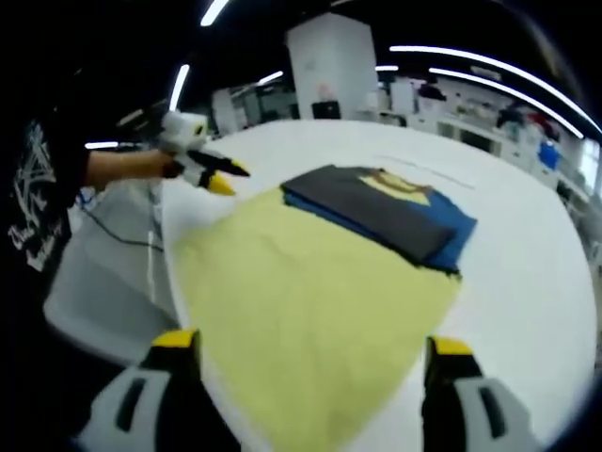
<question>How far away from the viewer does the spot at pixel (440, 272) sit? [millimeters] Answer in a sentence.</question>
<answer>The spot at pixel (440, 272) appears at a camera distance of 186 mm.</answer>
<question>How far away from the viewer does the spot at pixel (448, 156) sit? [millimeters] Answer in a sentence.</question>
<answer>The spot at pixel (448, 156) appears at a camera distance of 494 mm.</answer>
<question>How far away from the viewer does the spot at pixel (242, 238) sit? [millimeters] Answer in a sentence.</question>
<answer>The spot at pixel (242, 238) appears at a camera distance of 282 mm.</answer>
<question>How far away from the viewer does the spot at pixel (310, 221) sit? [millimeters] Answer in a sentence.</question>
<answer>The spot at pixel (310, 221) appears at a camera distance of 291 mm.</answer>
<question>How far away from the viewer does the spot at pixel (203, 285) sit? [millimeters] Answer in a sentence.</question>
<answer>The spot at pixel (203, 285) appears at a camera distance of 220 mm.</answer>
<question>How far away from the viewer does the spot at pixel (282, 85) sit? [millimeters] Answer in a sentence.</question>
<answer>The spot at pixel (282, 85) appears at a camera distance of 3966 mm.</answer>
